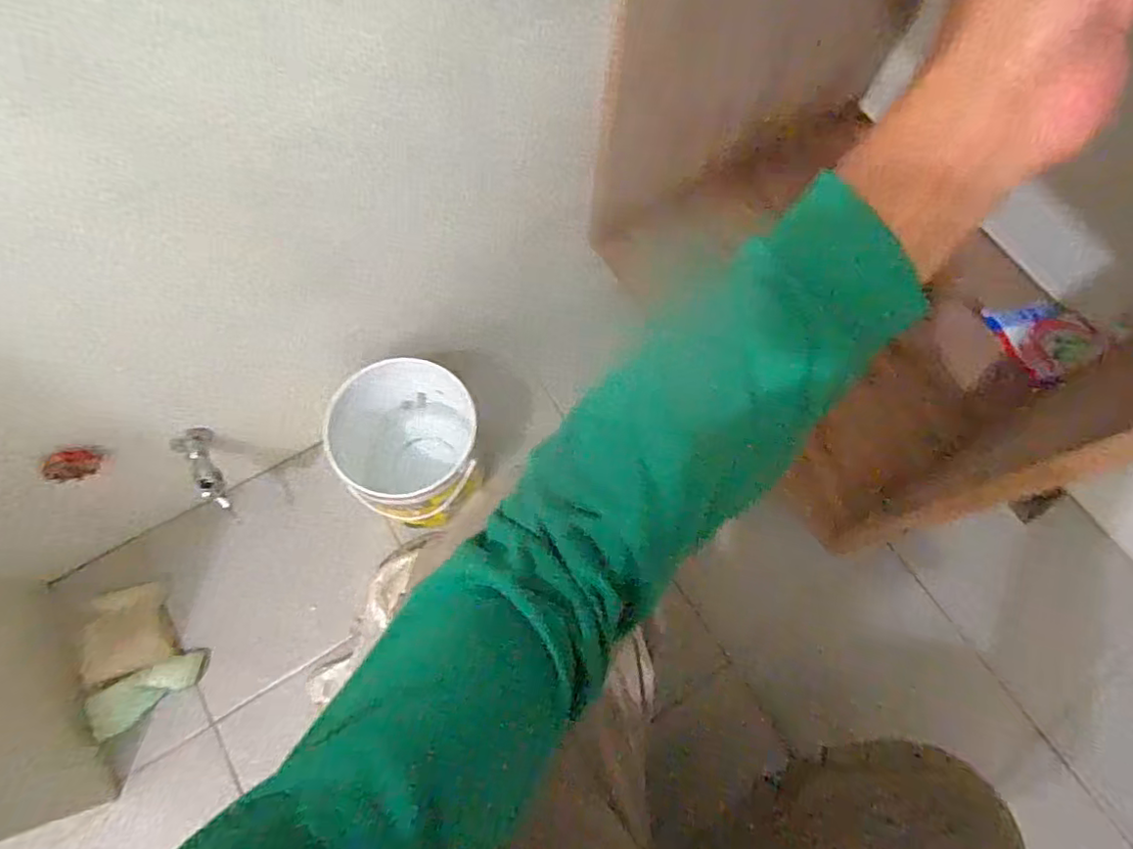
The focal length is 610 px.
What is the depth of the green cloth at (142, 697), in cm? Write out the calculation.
Edges: (85, 719), (210, 657)
Real size ≈ 17.2 cm
Size in pixels = sqrt((210 - 85)^2 + (719 - 657)^2) = 140 px
Depth = focal length * real size / size in pixels = 610 * 17.2 / 140 = 74.9 cm
